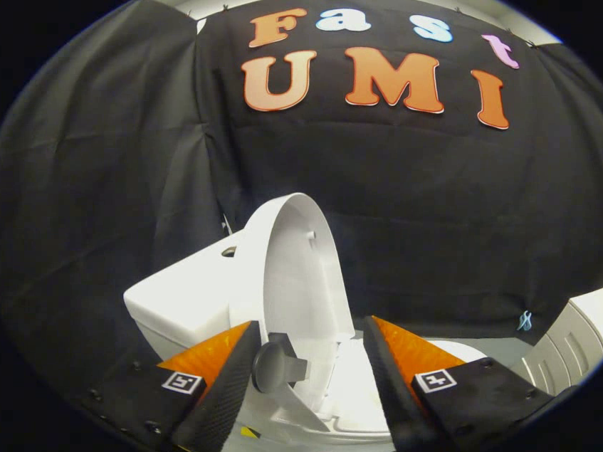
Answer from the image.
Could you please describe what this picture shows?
A gripper with black and orange fingers is at a white, curved plastic object, with a black cloth bearing colourful letters hanging behind it.
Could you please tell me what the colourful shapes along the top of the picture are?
They are letters fixed to the dark cloth, spelling "Fast UMI".
Checking: how far is the spot at 184,300 from my camera right now, in inches? Round it.
Around 7 in.
Range to pixel 428,268, in inches? Round it.
About 39 in.
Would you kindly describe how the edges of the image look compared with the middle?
The corners fade to black, as with a wide-angle lens, while the middle is brighter.
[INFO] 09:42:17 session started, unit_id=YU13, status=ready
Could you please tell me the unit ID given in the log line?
The unit ID is YU13.
Distance from camera to pixel 250,153 minus distance to pixel 420,203: what is it, in inches? Round it.
Approximately 5 in.
